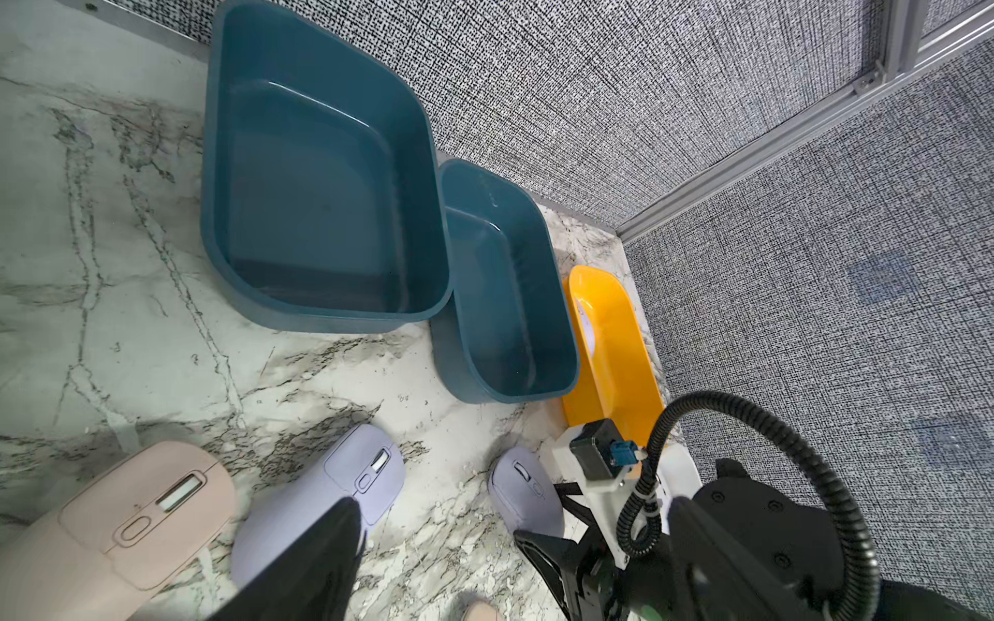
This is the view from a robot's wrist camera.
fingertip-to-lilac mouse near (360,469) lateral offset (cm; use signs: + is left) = +9.7
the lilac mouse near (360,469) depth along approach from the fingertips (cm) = 10.0
